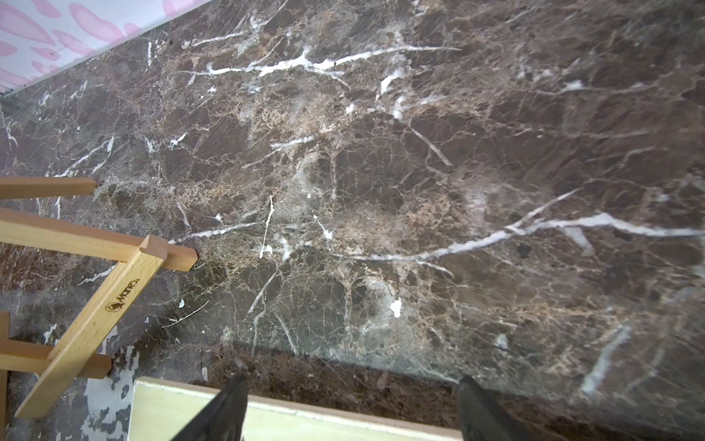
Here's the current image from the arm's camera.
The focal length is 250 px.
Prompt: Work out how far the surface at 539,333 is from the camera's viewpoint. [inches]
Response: 6.0 in

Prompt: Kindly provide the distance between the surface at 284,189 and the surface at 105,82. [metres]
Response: 0.376 m

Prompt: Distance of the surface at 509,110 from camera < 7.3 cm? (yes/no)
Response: no

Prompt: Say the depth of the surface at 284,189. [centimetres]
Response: 23.2 cm

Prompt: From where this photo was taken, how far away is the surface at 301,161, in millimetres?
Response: 230 mm

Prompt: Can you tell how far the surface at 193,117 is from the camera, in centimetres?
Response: 29.0 cm

